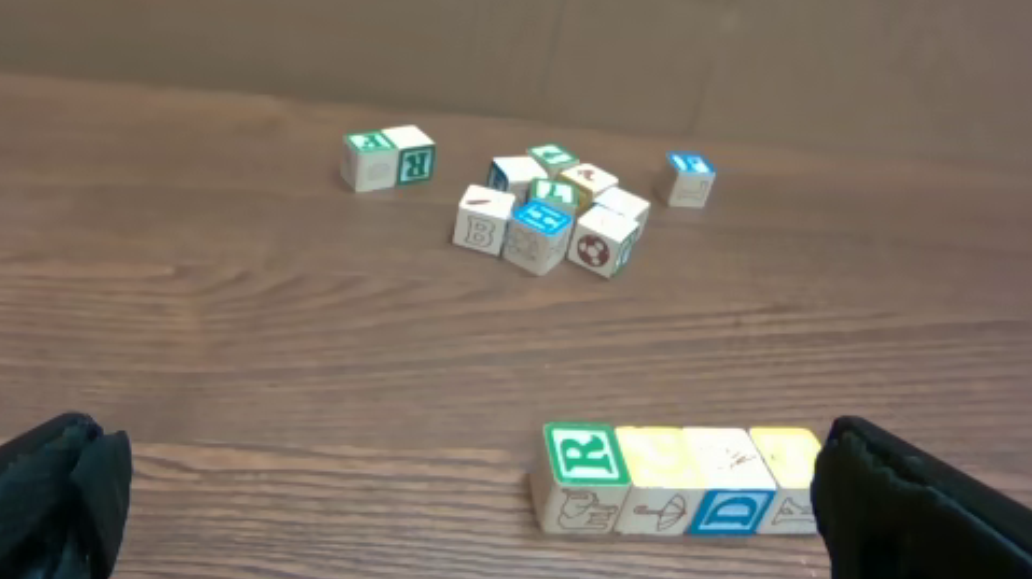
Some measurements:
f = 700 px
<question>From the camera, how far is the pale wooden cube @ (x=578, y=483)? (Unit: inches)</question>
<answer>~10.3in</answer>
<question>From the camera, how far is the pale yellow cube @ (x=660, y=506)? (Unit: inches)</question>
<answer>~10.6in</answer>
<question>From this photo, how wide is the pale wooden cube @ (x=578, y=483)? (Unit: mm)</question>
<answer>~39mm</answer>
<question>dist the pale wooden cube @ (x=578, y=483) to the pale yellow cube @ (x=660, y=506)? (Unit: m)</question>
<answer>~0.037m</answer>
